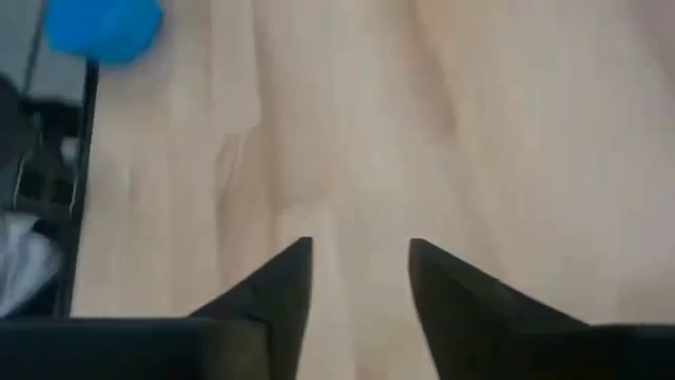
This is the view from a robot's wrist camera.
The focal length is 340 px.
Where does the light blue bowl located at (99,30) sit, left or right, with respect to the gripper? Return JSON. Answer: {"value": "left"}
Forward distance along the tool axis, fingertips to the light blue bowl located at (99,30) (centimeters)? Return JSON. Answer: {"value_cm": 26.9}
